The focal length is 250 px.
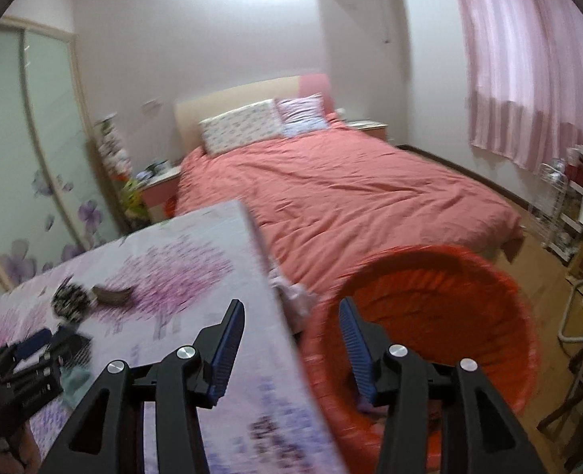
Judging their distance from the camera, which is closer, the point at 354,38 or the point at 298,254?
the point at 298,254

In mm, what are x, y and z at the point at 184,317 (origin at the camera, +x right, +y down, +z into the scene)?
(-127, 95, 262)

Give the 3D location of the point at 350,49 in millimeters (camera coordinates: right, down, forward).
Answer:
(610, -1960, 1983)

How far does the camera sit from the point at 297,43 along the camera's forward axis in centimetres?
183.1

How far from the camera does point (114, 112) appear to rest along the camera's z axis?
5.223 ft

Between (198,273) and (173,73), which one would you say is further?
(173,73)

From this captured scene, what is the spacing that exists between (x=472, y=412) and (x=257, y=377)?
0.189 metres

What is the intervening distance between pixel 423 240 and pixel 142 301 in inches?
28.65

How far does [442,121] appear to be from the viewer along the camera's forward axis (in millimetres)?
2102

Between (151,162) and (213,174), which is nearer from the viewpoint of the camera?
(213,174)

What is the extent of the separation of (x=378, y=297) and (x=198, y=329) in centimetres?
24.8

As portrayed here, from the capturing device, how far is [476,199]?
0.820m

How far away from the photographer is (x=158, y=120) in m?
1.812

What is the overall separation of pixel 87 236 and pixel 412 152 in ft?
11.470

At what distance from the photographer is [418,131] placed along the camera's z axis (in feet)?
8.171

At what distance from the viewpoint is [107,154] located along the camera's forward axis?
1.615 m

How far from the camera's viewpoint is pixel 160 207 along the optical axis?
1882mm

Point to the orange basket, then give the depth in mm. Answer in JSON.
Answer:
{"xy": [494, 286], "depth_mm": 234}
